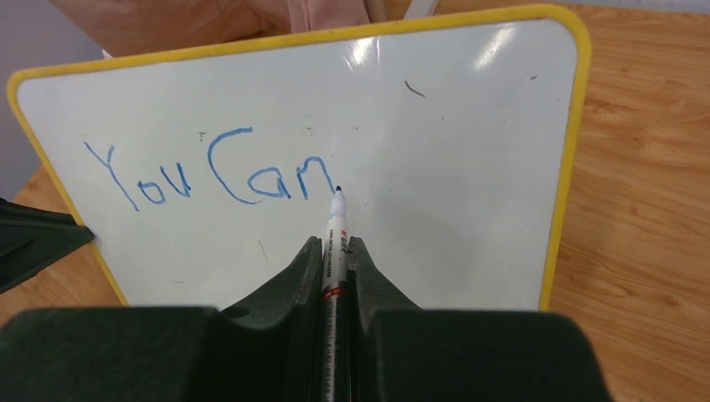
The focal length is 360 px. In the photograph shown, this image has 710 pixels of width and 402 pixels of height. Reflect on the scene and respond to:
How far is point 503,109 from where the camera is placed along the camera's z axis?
0.593 ft

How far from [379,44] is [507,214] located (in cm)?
11.8

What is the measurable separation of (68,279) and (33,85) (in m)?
0.350

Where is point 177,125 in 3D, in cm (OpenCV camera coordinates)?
(-10.9, -4.6, 22.3)

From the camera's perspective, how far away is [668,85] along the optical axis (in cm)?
37.8

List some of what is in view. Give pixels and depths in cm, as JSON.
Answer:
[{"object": "board", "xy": [453, 167], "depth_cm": 20.0}, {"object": "marker", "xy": [337, 230], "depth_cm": 14.7}]

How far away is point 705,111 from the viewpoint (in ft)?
1.173

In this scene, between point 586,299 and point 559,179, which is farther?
point 586,299

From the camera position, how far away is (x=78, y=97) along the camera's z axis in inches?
8.94

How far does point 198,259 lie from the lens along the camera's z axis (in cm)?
27.5

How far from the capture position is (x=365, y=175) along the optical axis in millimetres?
213

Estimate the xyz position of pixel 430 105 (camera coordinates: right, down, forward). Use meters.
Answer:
(0.041, -0.048, 0.187)

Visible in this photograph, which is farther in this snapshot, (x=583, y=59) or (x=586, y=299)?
(x=586, y=299)

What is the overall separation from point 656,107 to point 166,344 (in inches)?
19.24

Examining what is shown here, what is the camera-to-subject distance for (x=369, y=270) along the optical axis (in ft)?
0.344

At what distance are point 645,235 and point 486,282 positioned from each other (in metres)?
0.206

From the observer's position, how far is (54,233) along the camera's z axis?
278 mm

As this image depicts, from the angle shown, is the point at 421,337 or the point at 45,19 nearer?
the point at 421,337
